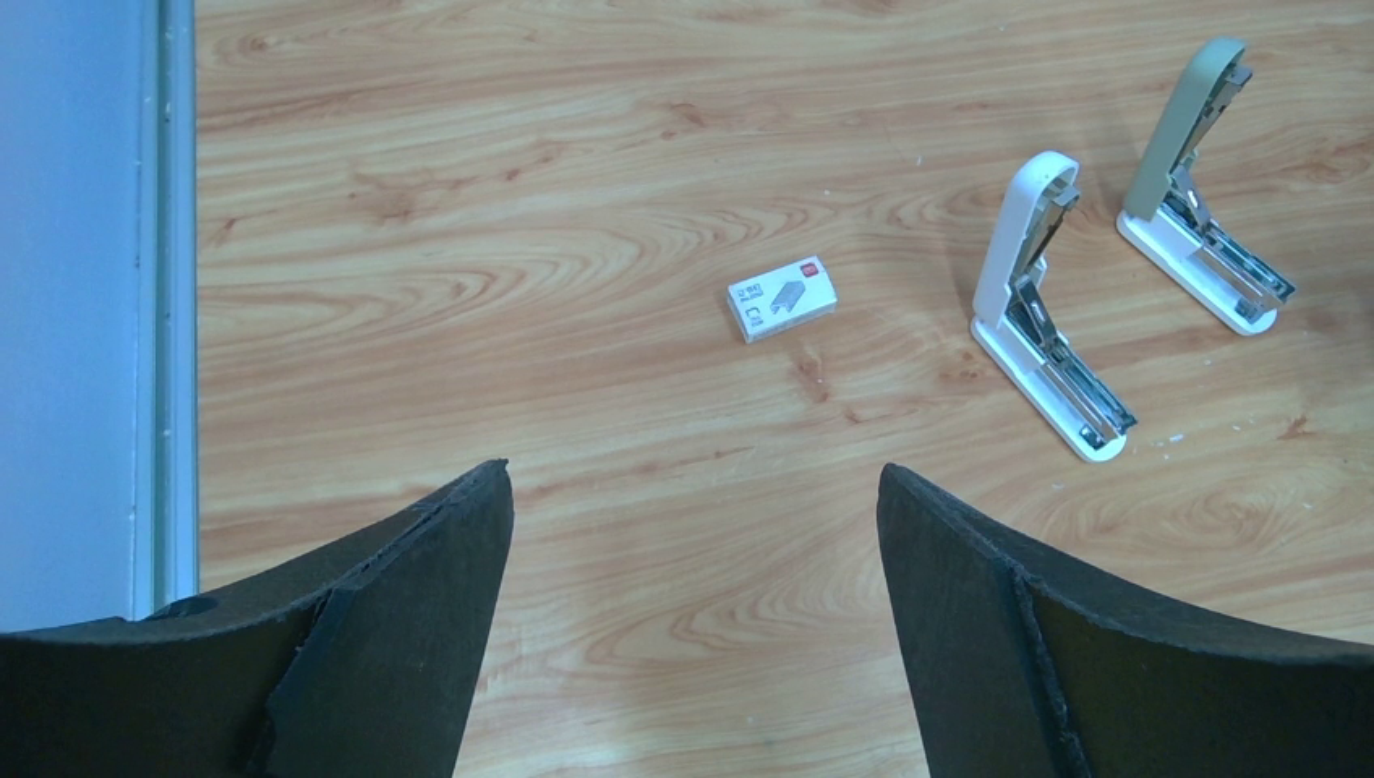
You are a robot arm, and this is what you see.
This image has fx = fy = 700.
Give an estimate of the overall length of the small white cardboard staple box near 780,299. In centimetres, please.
5.6 centimetres.

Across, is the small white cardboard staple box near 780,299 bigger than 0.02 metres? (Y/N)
Y.

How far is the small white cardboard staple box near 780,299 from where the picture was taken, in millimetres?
381 millimetres.

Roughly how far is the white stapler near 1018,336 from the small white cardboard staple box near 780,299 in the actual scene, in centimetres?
12.9 centimetres.

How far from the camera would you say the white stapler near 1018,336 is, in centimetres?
37.4 centimetres.

